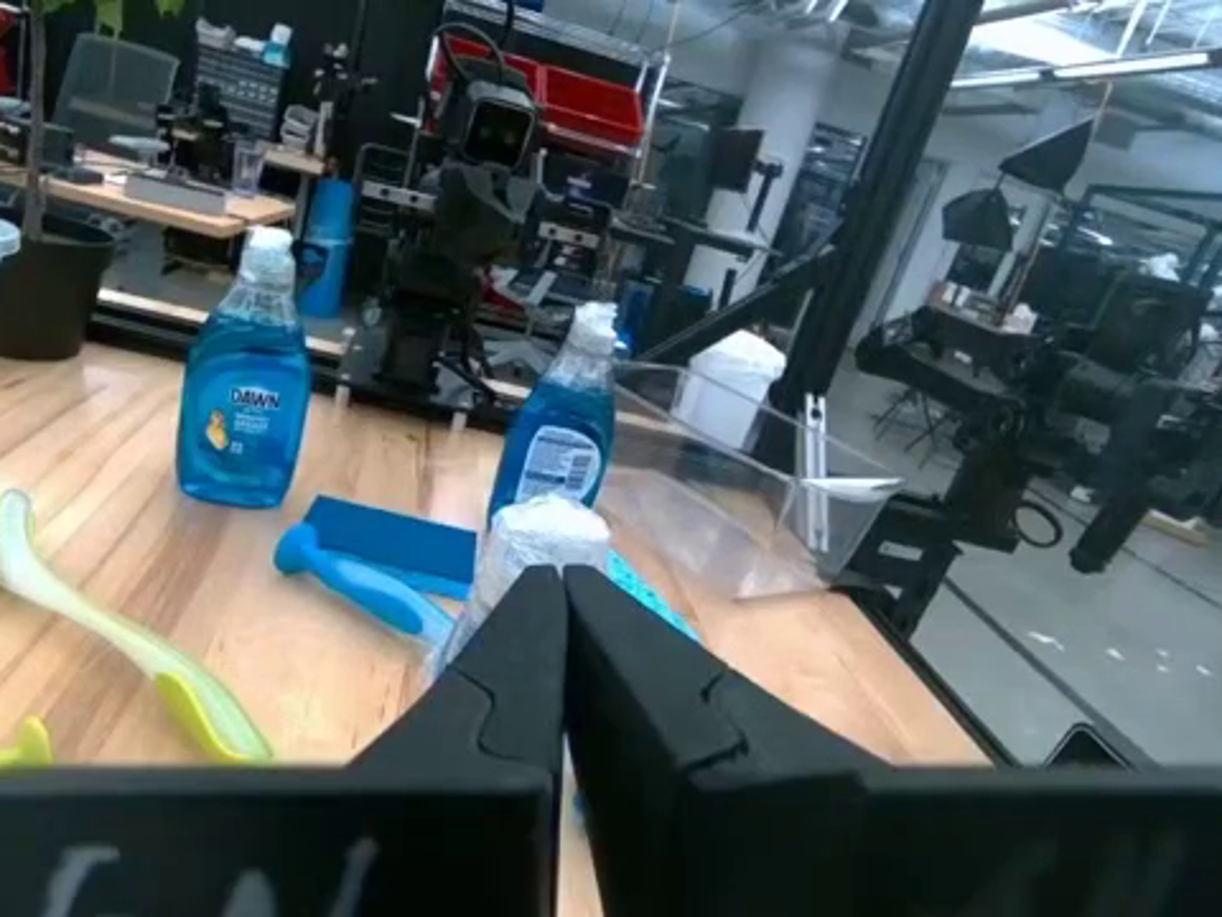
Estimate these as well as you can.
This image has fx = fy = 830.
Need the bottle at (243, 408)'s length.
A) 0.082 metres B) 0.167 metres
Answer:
B
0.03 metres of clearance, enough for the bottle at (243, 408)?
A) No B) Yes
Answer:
A
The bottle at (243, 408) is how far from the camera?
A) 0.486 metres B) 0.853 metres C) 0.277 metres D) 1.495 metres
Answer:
A
